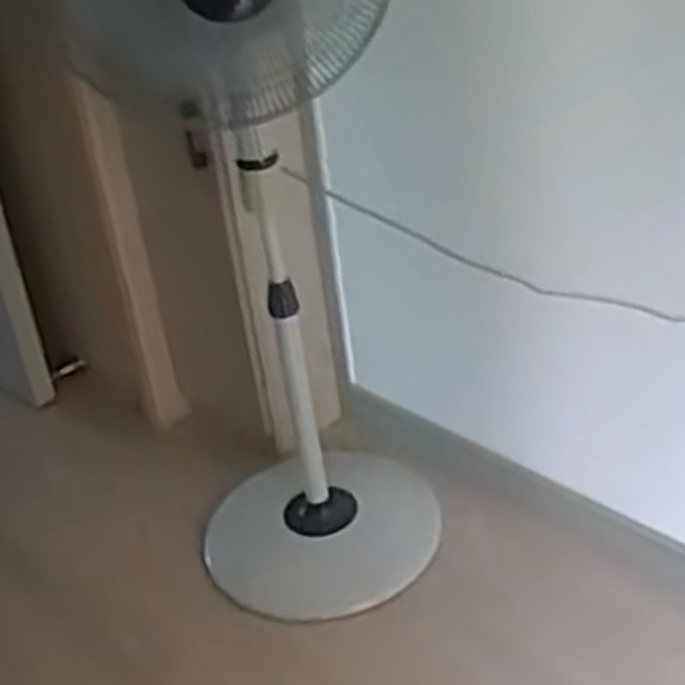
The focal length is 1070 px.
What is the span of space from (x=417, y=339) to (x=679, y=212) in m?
0.475

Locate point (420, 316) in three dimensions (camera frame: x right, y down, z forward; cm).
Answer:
(12.5, -4.2, 170.5)

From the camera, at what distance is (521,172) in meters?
1.477

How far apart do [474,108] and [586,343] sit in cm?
43.4

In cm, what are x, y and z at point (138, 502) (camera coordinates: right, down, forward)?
(-38.8, 30.3, 208.8)

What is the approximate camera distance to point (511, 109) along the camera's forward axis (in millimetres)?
1386

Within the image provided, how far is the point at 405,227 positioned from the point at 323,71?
12.38 inches

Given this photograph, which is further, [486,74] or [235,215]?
[235,215]

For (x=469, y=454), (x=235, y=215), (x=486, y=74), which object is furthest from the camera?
(x=469, y=454)

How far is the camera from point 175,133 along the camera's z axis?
1.656m

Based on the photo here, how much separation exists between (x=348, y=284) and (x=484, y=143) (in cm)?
35.6

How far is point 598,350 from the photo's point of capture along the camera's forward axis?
63.83 inches

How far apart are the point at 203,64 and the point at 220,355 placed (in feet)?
2.101

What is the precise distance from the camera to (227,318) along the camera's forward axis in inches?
74.54

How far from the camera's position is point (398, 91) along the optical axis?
136.1 cm

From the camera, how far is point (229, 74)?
142.4cm

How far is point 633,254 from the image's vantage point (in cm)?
156.6

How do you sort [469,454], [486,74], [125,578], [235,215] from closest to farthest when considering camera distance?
[486,74]
[235,215]
[469,454]
[125,578]

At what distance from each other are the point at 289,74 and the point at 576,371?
649 mm

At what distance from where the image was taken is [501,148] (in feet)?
4.733

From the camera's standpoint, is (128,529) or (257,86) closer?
(257,86)

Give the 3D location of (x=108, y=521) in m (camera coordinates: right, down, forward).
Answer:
(-0.452, 0.343, 2.124)
